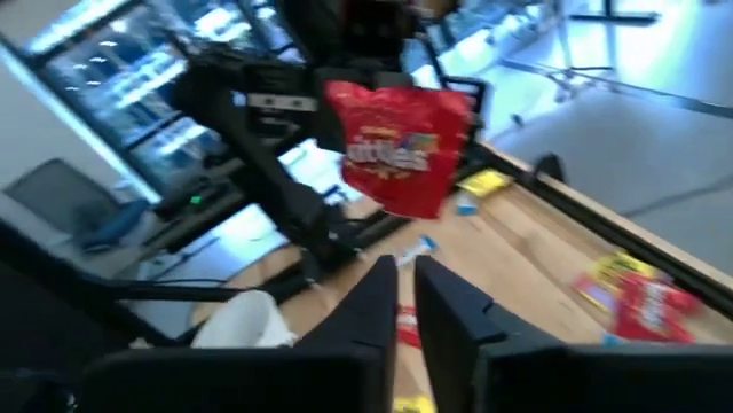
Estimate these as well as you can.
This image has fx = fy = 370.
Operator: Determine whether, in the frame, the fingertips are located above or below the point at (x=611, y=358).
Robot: above
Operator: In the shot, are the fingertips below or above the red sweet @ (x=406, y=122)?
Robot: below
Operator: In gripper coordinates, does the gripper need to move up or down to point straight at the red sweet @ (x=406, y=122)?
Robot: up
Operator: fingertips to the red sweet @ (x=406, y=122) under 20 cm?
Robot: yep
